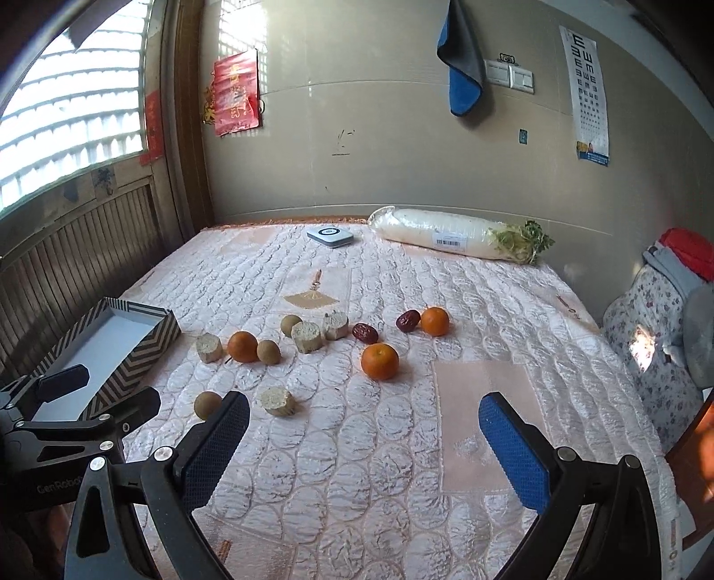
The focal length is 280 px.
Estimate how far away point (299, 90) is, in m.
0.589
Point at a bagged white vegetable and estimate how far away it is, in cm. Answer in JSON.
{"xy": [437, 230], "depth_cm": 44.1}
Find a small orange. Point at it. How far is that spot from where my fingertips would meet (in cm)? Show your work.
Where the fingertips would meet: at (361, 392), depth ≈ 12.9 cm
Small orange: at (380, 359), depth ≈ 23.8 cm
Ahead = object depth − fingertip depth = 23.8 − 12.9 = 10.9 cm
Right of the fingertips ≈ 1.8 cm
Down from the fingertips ≈ 0.0 cm
Total distance = √(ahead² + right² + down²) = √(10.9² + 1.8² + 0.0²) = 11.0 cm
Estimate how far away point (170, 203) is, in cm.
64.3
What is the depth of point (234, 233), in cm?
60.6
